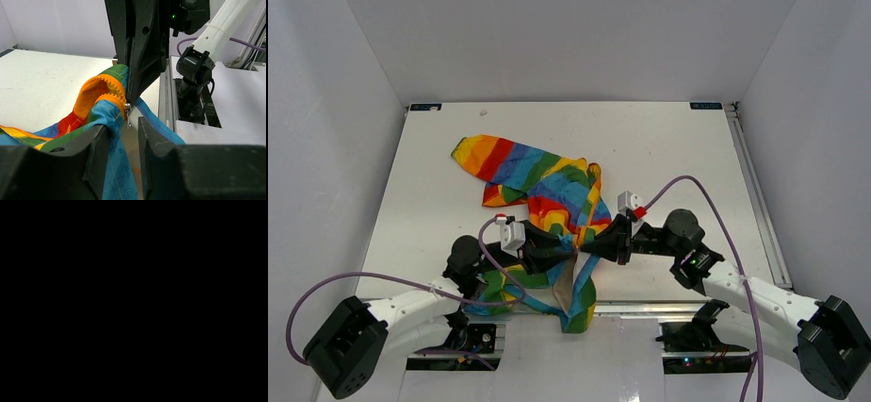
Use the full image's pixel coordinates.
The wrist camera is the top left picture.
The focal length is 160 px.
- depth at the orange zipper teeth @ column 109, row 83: 15 centimetres
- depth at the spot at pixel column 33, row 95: 49 centimetres
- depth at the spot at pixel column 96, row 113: 13 centimetres
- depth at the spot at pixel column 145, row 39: 16 centimetres
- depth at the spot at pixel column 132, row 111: 18 centimetres
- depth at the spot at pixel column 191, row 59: 41 centimetres
